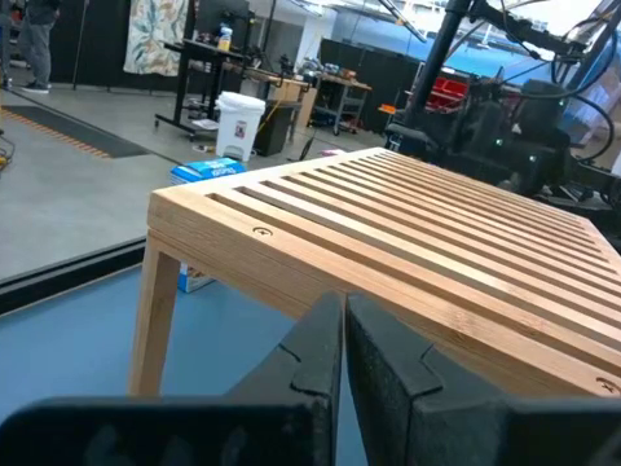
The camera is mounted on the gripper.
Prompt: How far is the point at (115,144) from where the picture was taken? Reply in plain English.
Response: Looking through the camera, the point at (115,144) is about 11.8 feet away.

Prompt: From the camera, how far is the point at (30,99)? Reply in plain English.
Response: The point at (30,99) lies at roughly 13.6 feet from the camera.

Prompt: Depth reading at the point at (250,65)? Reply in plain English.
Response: Looking through the camera, the point at (250,65) is about 15.6 feet away.

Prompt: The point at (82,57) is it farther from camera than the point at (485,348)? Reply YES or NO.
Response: YES.

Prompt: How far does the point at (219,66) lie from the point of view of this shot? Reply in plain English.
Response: Judging by eye, the point at (219,66) is 14.6 feet from the camera.

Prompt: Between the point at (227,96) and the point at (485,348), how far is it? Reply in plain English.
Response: The direct distance between the point at (485,348) and the point at (227,96) works out to 13.8 feet.

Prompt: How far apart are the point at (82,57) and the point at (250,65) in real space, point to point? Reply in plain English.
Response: Between the point at (82,57) and the point at (250,65), the distance is 6.5 feet.

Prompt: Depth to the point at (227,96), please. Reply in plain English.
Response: Along the camera's viewing axis, the point at (227,96) is 13.3 feet out.

